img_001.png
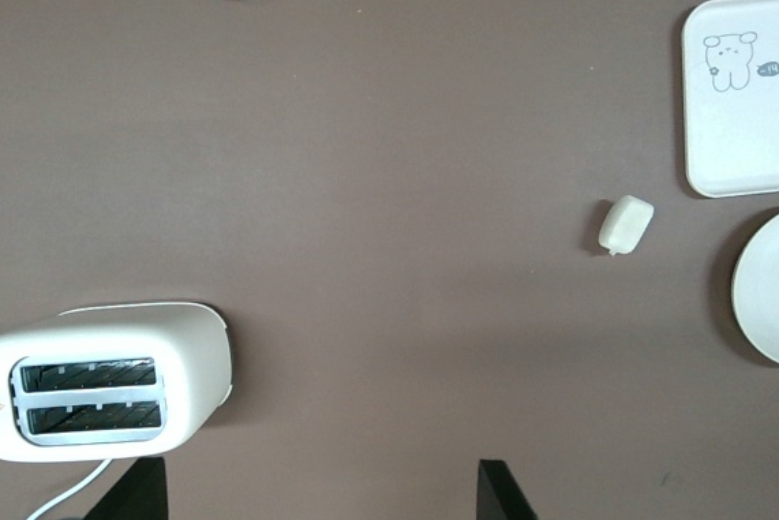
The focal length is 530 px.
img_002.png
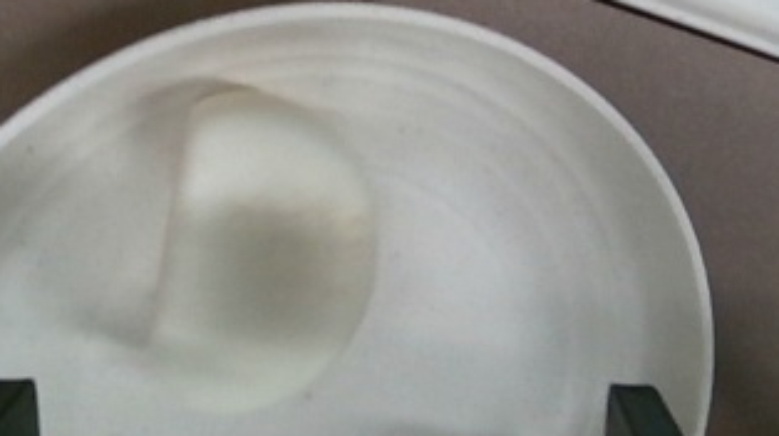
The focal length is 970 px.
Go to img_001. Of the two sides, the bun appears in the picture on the right.
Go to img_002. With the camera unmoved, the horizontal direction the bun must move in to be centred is right.
